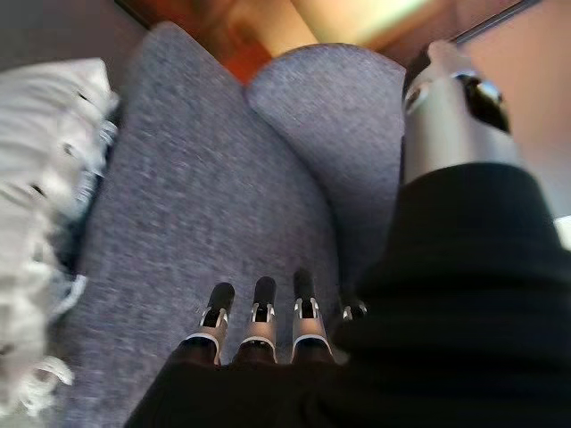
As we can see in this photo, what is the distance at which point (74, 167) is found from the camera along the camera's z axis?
1.106 feet

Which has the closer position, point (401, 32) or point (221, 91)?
point (221, 91)

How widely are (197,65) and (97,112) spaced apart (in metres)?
0.207

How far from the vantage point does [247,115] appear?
58.1 centimetres

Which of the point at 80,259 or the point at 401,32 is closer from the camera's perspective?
the point at 80,259

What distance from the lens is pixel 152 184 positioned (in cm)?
36.2

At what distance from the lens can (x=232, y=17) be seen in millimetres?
967

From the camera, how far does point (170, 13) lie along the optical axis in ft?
3.129

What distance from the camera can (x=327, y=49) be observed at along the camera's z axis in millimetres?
560

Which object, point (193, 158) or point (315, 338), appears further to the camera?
point (193, 158)

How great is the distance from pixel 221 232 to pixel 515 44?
1.142 m

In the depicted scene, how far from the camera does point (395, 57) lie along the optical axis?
1.078 metres

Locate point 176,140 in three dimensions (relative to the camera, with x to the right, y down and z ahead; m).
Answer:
(-0.161, -0.116, 0.410)

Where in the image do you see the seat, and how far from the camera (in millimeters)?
[205, 196], 415 millimeters

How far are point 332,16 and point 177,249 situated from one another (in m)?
1.013

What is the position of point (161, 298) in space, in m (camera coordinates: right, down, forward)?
(-0.147, 0.096, 0.327)

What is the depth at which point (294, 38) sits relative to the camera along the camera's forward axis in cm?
102.2

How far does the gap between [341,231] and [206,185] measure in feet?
1.568

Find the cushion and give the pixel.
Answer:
[44, 222]
